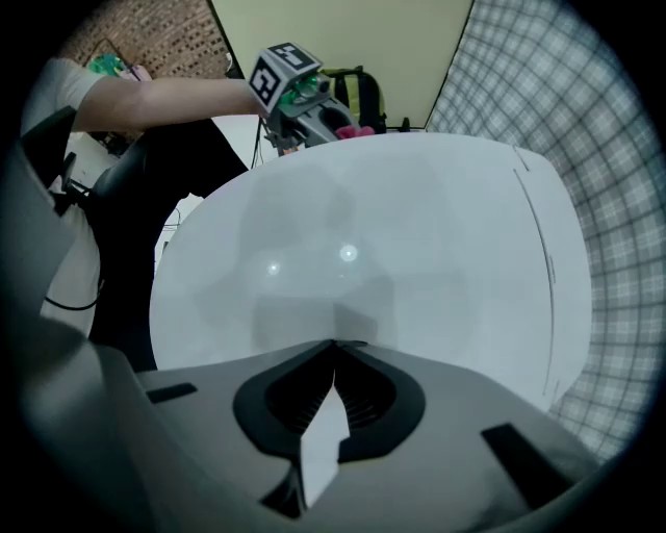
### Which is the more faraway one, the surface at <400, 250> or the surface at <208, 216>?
That's the surface at <208, 216>.

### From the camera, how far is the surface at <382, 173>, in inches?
It's roughly 5.3 inches from the lens.

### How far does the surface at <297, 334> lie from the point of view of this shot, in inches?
About 5.3 inches from the camera.

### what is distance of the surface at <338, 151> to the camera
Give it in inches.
Approximately 5.5 inches.

